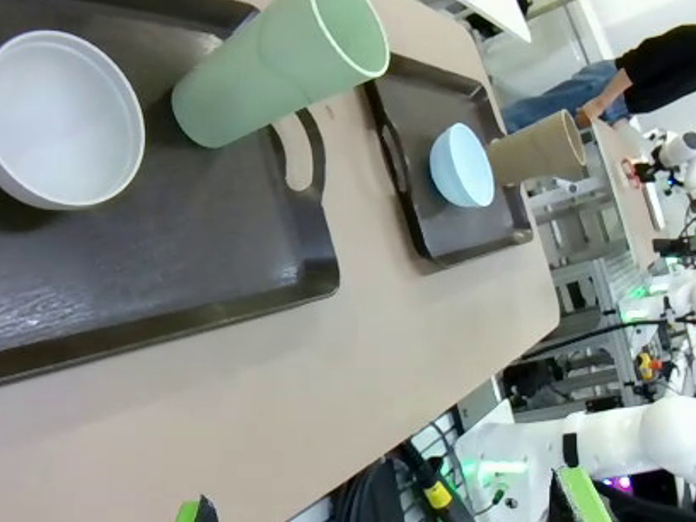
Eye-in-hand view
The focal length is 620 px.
By my estimate, the pale green cup @ (277, 58) is 42.9 cm from the camera.
The vector from the table @ (236, 430) to the pale green cup @ (277, 58) has a length of 30.2 cm.
The table @ (236, 430) is at a depth of 50.5 cm.
